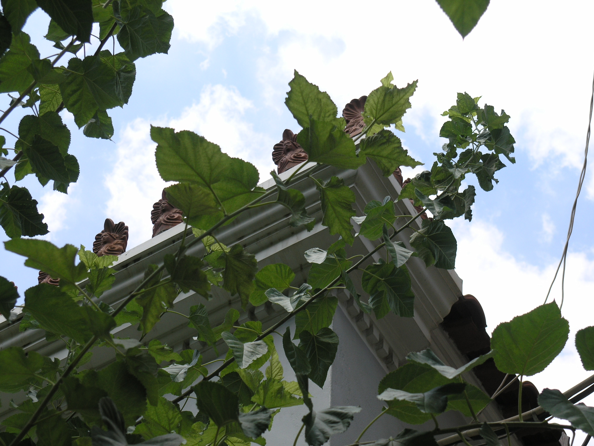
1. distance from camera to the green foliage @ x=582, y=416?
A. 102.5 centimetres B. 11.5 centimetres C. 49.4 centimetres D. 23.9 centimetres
A.
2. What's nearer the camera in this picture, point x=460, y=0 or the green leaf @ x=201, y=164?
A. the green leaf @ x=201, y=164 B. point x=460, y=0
B.
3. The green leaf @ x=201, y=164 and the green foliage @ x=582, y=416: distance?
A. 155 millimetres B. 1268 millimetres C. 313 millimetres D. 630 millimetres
D.
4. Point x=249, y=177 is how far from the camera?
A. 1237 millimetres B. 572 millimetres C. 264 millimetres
A.
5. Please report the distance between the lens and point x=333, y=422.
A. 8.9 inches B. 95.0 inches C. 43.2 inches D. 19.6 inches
C.
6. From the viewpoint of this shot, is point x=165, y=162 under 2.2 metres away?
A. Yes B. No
A.
